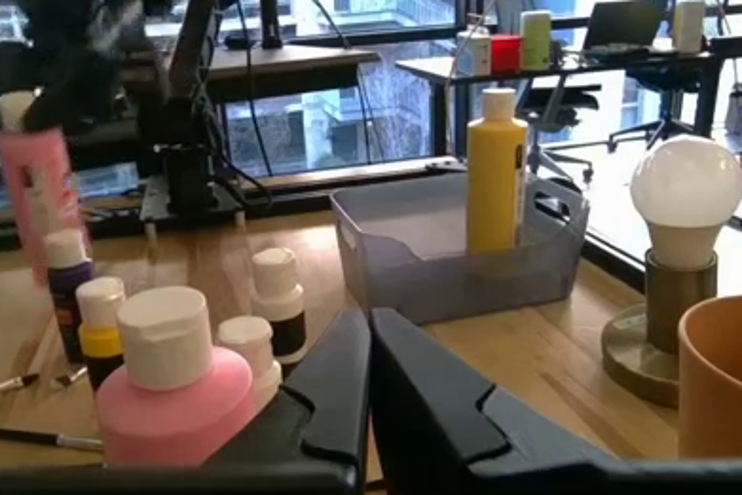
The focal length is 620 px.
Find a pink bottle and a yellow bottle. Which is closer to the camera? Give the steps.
Pink bottle: at (173, 399), depth ≈ 18.2 cm
Yellow bottle: at (498, 137), depth ≈ 47.9 cm
Compare the depths: 18.2 < 47.9
Answer: pink bottle
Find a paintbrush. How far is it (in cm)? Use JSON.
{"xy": [16, 384], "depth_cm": 44.6}
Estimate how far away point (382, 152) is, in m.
3.512
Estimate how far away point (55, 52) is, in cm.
49.5
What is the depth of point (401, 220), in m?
0.634
